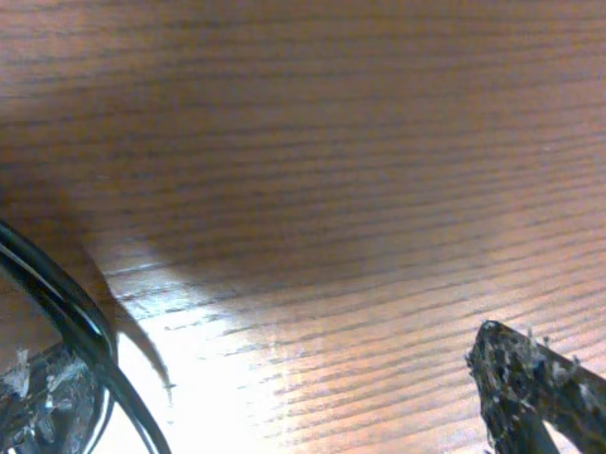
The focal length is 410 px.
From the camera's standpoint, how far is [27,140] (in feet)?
0.26

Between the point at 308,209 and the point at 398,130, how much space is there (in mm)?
32

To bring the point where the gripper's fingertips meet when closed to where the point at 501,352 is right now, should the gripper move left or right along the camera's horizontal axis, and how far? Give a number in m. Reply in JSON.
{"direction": "right", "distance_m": 0.050}

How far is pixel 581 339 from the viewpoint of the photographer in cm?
16.4

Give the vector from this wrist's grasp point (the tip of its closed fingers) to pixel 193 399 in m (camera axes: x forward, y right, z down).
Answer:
(0.013, -0.022, 0.012)

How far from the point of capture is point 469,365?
14.4 cm

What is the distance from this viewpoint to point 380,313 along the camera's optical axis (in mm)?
124

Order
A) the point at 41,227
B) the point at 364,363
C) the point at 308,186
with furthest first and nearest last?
the point at 364,363 → the point at 308,186 → the point at 41,227

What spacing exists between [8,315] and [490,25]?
0.457ft

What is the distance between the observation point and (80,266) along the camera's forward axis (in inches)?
3.47

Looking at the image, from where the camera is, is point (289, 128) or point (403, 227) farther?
point (403, 227)

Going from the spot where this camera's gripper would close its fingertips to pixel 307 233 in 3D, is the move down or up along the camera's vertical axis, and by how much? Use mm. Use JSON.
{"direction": "up", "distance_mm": 33}

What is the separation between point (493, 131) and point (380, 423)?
0.319ft

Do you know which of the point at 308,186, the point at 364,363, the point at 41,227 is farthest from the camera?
the point at 364,363

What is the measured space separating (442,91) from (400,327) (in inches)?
2.73

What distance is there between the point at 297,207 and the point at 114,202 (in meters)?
0.04

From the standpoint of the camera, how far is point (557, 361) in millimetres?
78

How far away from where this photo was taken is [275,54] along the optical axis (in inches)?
3.67

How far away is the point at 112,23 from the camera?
0.08 meters

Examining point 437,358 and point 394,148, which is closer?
point 394,148

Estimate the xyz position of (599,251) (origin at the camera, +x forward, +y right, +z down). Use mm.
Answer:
(154, 106, 9)

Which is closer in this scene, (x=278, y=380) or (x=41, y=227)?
(x=41, y=227)

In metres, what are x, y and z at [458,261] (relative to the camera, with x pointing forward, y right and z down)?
(0.130, 0.048, 0.011)

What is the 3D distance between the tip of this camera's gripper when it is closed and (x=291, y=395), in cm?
2.9

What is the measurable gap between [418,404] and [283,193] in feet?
0.29

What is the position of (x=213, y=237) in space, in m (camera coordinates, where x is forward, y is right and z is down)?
(0.098, -0.022, 0.003)

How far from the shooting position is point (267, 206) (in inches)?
4.01
